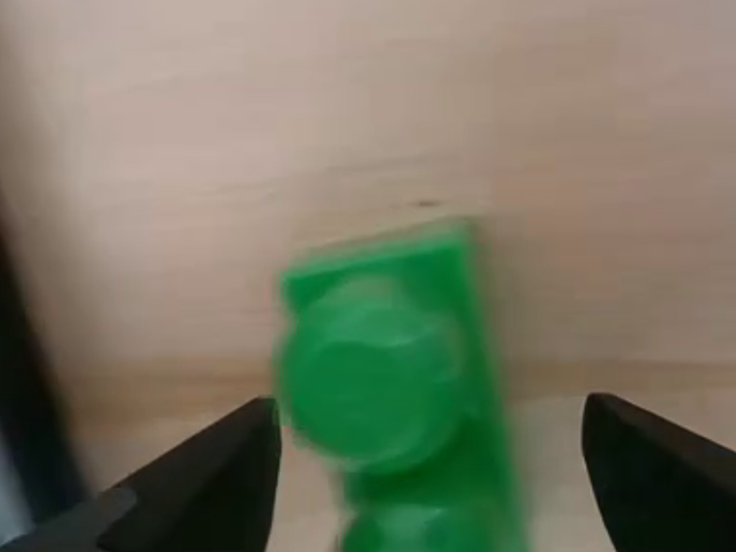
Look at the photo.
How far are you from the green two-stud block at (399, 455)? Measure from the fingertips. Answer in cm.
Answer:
2.1 centimetres in a straight line.
